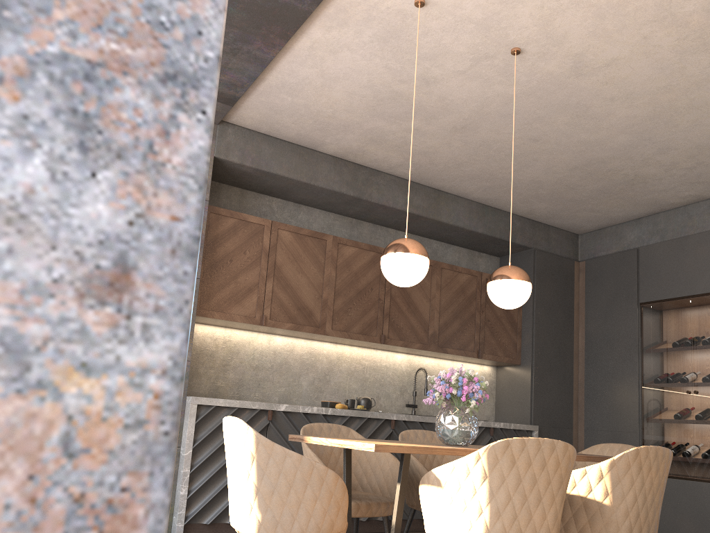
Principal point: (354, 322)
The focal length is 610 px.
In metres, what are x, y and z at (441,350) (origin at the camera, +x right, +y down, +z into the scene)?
(0.80, 0.26, 5.71)

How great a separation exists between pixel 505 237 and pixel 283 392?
270 cm

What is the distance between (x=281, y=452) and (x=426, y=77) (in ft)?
8.95

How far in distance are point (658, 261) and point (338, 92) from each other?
3.57 m

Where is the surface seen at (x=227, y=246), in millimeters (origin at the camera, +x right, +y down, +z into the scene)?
(-985, -587, 4738)

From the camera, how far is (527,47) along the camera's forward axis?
3548 mm

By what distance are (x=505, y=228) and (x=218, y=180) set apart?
2.85 metres

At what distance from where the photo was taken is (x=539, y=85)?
3.93 metres

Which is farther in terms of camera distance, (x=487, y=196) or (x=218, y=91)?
(x=487, y=196)

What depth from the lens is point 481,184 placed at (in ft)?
18.2

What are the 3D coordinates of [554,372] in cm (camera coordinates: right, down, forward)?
(203, 50, 623)

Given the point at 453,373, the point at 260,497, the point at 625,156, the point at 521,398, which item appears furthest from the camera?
the point at 521,398

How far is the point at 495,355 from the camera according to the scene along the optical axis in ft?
19.9

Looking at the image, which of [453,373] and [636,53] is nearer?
[453,373]

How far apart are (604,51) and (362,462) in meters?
2.75

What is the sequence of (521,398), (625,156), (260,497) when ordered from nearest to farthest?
1. (260,497)
2. (625,156)
3. (521,398)

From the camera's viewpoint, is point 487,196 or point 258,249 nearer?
point 258,249

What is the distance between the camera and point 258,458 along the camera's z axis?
2288mm

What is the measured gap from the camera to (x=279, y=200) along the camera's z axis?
5400mm

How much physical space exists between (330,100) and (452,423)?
2.52 meters

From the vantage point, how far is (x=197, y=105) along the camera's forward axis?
188mm

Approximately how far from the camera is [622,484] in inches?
95.1

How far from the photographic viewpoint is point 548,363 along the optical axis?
6207mm
